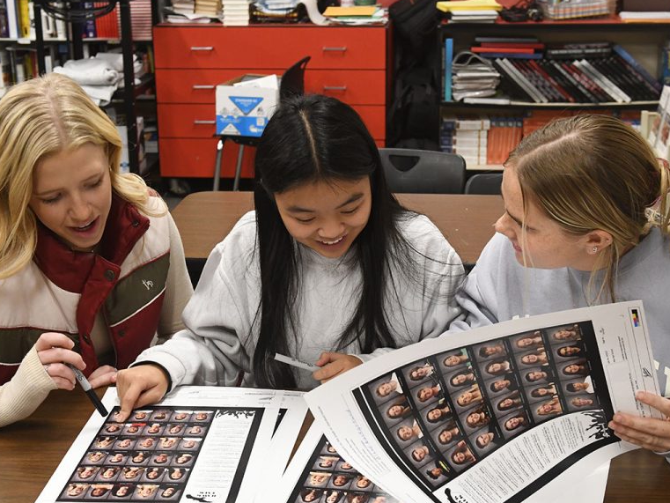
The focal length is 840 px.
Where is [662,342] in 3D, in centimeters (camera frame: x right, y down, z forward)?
(49, 14, 125)

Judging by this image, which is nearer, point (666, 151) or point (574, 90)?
point (666, 151)

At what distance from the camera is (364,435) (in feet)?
3.43

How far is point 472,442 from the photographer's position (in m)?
1.05

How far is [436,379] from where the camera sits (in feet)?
3.49

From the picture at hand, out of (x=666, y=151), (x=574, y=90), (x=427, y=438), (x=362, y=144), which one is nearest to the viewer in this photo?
(x=427, y=438)

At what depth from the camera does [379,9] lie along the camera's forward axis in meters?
4.52

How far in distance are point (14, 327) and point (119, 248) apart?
226 mm

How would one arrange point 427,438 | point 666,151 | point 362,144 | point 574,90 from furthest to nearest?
1. point 574,90
2. point 666,151
3. point 362,144
4. point 427,438

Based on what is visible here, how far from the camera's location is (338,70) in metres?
4.46

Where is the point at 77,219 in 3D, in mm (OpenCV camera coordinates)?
(-434, -54, 1419)

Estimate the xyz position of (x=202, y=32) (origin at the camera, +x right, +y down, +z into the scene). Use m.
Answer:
(-0.71, -1.16, 4.46)

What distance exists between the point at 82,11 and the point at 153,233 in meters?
2.91

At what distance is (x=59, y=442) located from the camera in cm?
116

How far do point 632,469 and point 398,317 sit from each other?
1.65 feet

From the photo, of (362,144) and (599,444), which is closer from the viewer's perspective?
(599,444)

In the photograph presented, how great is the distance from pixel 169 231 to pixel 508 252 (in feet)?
2.22

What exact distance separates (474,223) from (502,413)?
1261mm

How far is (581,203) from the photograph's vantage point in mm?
1190

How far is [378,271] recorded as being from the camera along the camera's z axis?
4.70 ft

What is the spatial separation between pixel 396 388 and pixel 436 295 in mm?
422

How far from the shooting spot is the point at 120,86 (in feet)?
14.9

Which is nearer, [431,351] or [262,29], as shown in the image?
[431,351]
